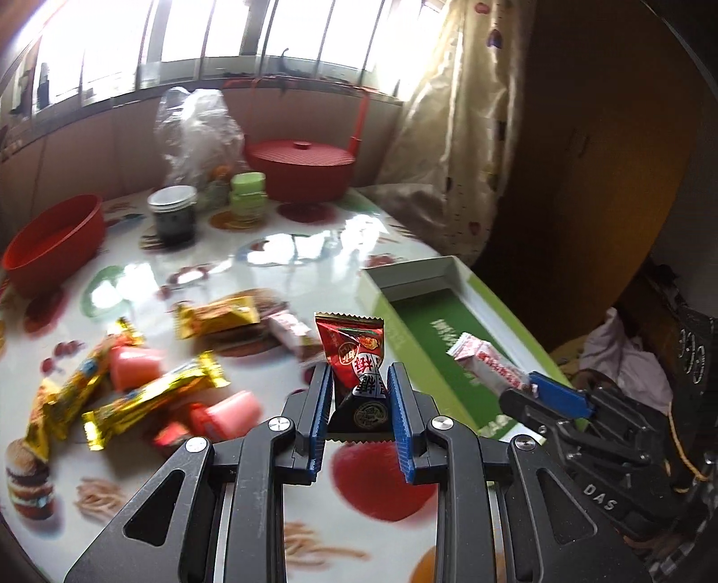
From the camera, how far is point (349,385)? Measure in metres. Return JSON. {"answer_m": 0.108}
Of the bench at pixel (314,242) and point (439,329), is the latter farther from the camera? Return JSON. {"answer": false}
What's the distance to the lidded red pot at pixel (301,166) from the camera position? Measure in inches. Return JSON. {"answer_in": 16.2}
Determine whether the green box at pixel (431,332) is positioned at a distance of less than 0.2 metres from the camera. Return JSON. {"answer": false}
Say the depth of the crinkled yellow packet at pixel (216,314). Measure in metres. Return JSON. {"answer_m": 0.226}
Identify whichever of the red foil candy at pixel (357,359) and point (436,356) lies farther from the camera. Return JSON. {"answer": "point (436,356)"}
